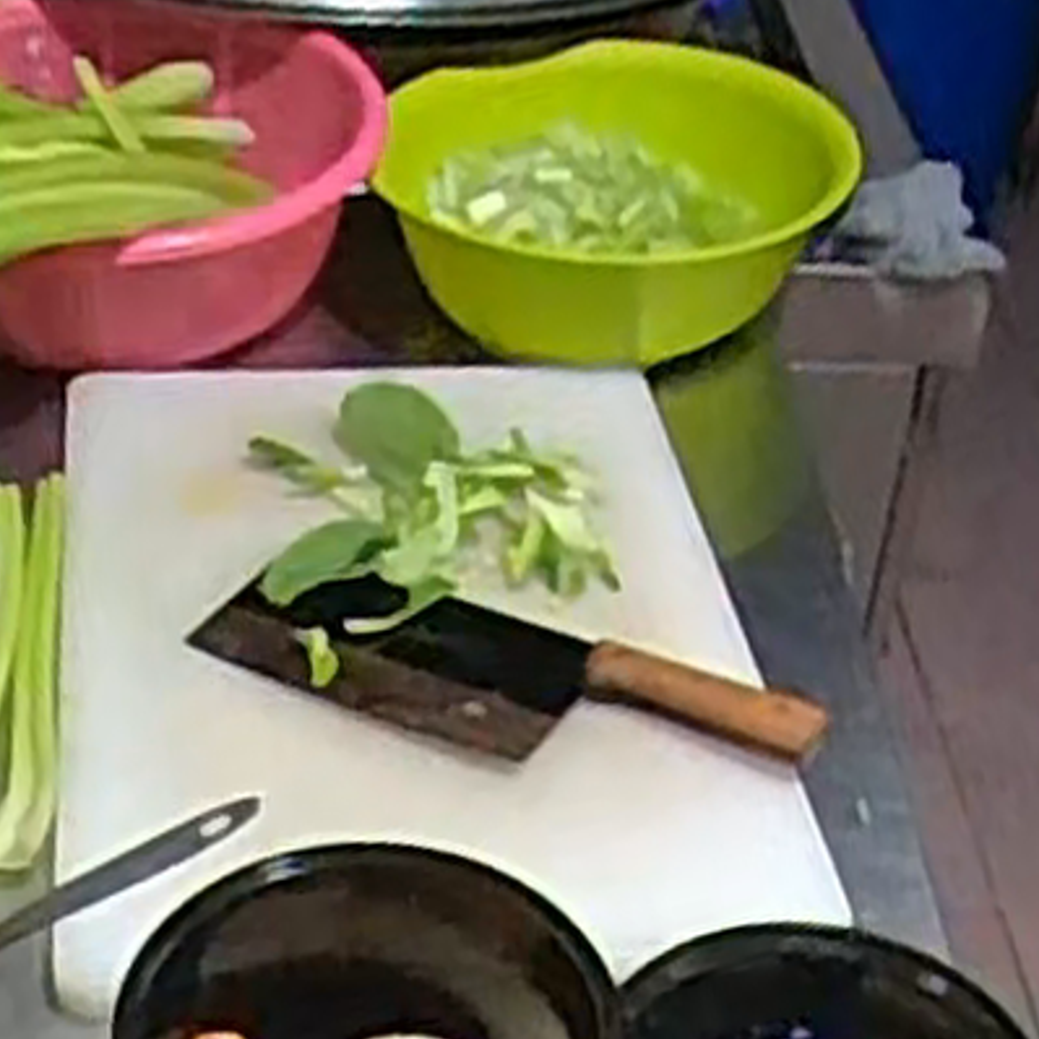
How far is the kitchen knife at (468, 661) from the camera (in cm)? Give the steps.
Edges: (217, 608), (799, 766)
Actual size across the view ≈ 28.0 cm
Size in the image = √((799 − 217)² + (766 − 608)²) = 603 px
Focal length ≈ 1980 px
Depth = focal length × actual size / size in the image = 1980 × 28.0 / 603 = 91.9 cm
